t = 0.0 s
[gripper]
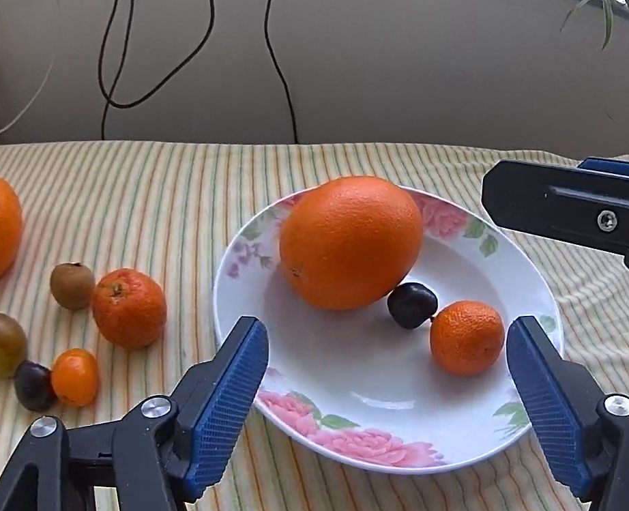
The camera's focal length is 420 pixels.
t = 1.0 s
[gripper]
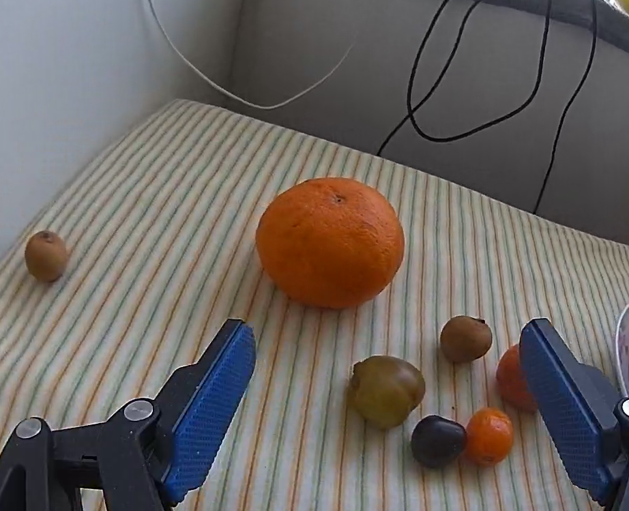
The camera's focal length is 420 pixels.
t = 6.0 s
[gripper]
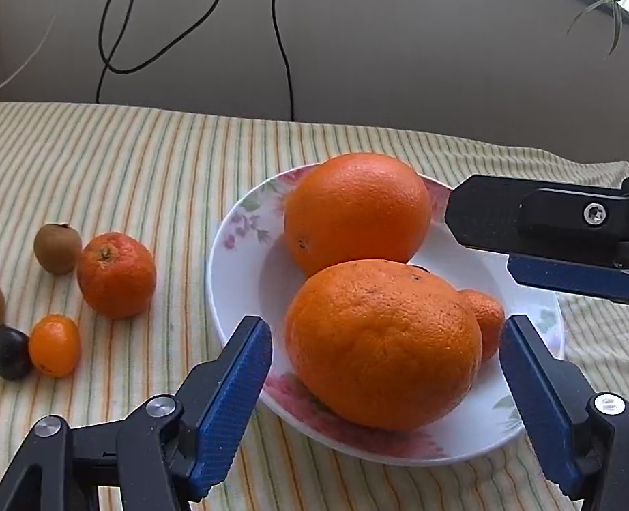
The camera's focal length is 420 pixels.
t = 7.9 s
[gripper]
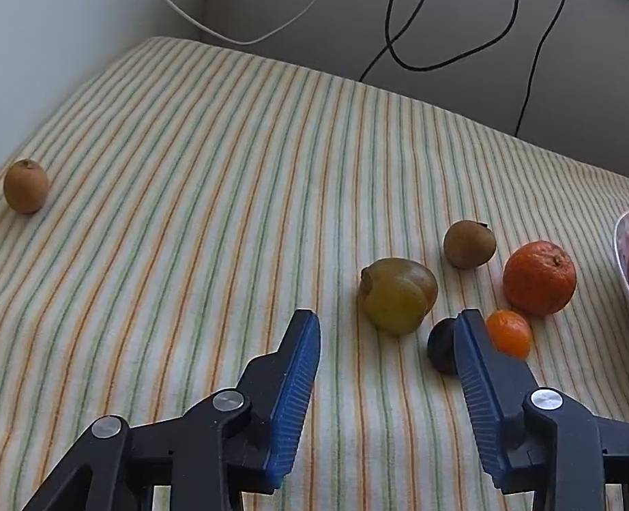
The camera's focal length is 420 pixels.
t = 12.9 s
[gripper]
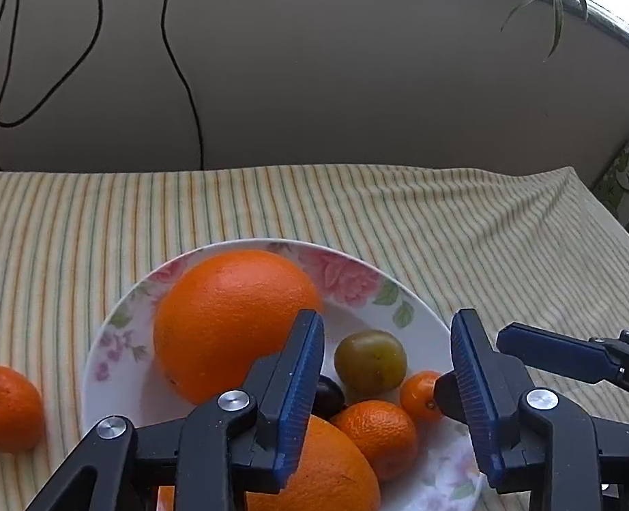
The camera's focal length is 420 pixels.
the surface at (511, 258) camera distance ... 0.308 m.
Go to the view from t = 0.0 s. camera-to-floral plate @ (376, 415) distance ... 0.179 m.
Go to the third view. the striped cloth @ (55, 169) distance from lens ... 0.242 m.
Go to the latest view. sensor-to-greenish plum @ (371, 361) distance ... 0.185 m.
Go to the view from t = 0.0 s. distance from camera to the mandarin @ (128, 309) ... 0.184 m.
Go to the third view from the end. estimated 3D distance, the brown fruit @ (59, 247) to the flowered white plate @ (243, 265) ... 0.098 m.
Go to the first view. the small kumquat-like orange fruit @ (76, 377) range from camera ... 0.167 m.
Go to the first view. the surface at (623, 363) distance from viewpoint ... 0.208 m.
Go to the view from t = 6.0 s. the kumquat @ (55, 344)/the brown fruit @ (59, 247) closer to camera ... The kumquat.
